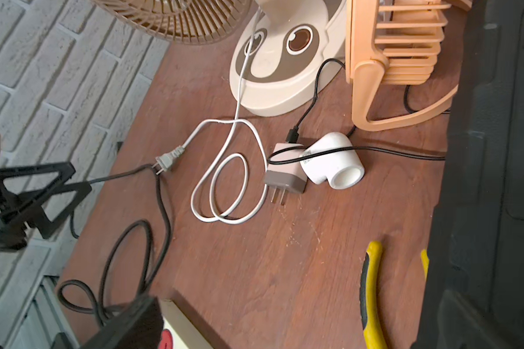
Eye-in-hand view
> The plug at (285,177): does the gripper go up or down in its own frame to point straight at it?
down
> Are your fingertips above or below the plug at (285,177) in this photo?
below
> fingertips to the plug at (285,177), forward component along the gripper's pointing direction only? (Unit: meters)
approx. 0.19 m
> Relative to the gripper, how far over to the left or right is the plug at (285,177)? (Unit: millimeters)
left 19 mm
